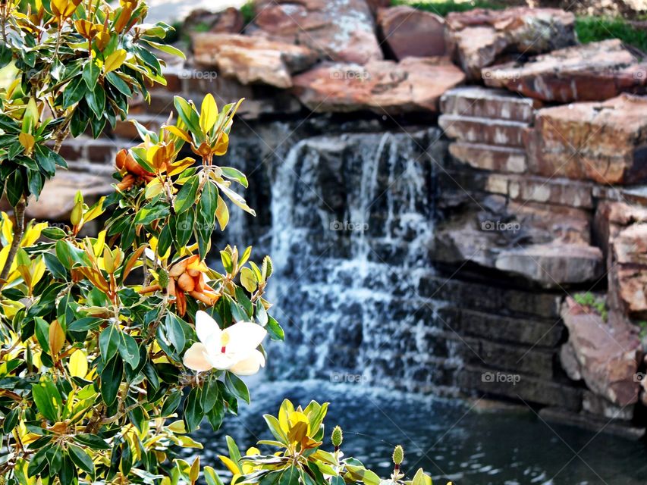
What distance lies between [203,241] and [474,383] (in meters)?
5.69

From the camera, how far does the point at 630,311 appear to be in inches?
261

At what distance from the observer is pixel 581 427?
22.3ft

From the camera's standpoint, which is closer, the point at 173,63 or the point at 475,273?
the point at 475,273

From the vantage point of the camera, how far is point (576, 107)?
7.15 m

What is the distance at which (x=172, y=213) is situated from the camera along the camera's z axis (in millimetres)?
2124

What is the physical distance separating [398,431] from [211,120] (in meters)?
4.93

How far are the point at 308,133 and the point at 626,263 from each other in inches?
137

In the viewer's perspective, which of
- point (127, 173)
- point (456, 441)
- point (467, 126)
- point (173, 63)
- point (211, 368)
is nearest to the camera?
point (211, 368)

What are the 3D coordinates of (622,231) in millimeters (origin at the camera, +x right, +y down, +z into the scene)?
(2338, -86, 6650)

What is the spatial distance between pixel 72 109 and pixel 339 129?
6.30 metres

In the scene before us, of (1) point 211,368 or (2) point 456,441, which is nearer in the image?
(1) point 211,368

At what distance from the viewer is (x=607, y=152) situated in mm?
6943

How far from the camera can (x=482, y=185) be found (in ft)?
25.3

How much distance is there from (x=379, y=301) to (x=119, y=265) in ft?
19.0

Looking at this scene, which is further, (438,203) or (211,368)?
(438,203)

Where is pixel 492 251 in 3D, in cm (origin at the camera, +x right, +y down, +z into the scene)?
(145, 7, 727)

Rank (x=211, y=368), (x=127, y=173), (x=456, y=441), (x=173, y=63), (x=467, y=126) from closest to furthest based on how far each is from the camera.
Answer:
(x=211, y=368), (x=127, y=173), (x=456, y=441), (x=467, y=126), (x=173, y=63)

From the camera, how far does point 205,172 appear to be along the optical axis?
2.07m

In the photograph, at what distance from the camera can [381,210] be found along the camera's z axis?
8.17 meters

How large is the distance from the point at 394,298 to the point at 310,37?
10.4 ft

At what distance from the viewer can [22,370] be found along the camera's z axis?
2843 mm

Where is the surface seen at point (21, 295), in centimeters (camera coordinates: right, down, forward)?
(-87, 15, 247)
